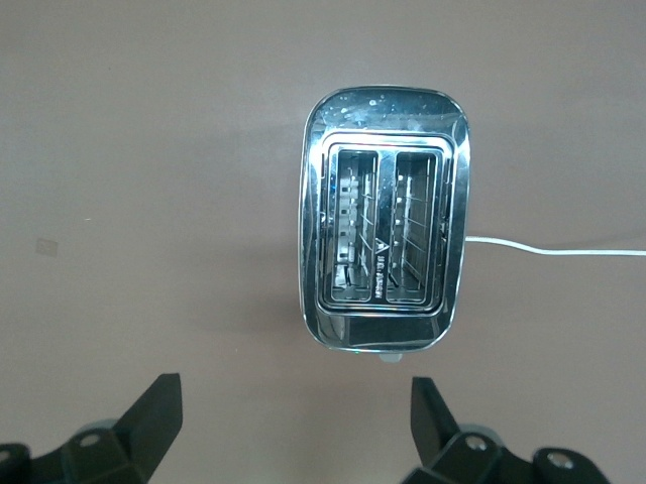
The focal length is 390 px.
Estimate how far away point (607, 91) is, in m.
0.513
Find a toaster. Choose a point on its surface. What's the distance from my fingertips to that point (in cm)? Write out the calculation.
Where the fingertips would meet: at (299, 385), depth ≈ 16.4 cm
Toaster: at (384, 217), depth ≈ 35.8 cm
Ahead = object depth − fingertip depth = 35.8 − 16.4 = 19.4 cm
Right of the fingertips ≈ 6.4 cm
Down from the fingertips ≈ -8.4 cm
Straight-line distance = √(ahead² + right² + down²) = √(19.4² + 6.4² + (-8.4)²) = 22.1 cm
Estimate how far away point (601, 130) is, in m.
0.521
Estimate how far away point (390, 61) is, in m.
0.506
